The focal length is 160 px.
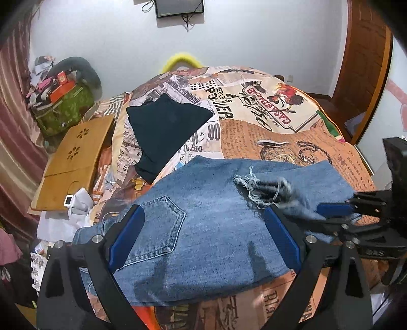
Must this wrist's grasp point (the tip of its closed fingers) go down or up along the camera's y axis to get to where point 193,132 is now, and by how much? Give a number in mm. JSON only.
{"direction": "up", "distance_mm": 115}

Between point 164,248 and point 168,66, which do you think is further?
point 168,66

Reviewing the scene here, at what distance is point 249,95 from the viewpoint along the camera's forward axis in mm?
585

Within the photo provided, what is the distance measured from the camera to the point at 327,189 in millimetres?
240

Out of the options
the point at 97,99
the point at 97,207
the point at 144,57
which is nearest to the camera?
the point at 97,207

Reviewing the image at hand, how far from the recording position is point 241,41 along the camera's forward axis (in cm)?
114.6

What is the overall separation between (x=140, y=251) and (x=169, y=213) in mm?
75

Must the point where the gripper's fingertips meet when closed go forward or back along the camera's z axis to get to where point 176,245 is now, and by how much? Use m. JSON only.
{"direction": "forward", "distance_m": 0.051}

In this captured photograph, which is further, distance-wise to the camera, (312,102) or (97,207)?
(312,102)

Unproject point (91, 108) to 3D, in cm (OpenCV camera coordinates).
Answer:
(-76.5, -37.2, 81.5)

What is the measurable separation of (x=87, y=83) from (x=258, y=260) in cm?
177.6

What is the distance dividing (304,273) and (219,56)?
164.6 centimetres

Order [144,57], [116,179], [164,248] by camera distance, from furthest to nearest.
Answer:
1. [144,57]
2. [116,179]
3. [164,248]

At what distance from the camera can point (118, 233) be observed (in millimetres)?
72

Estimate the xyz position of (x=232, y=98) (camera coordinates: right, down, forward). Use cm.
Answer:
(10.0, -23.0, 51.1)

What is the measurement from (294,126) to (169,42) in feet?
4.318

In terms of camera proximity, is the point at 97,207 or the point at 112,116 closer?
the point at 97,207

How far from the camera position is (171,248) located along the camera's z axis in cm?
18.0

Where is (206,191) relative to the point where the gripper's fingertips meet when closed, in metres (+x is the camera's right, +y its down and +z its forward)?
(0.004, 0.011, 0.125)

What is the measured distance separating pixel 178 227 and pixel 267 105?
56.1 centimetres

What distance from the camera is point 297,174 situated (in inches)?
11.16

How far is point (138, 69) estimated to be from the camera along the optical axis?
1.215m

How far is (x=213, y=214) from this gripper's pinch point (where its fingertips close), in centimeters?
9.3

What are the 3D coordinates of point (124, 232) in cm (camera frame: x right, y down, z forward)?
(-4.6, 4.0, 7.5)

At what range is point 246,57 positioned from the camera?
128.9 centimetres

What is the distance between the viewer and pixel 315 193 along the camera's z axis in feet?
0.776

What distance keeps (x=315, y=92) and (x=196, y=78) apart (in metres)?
2.043
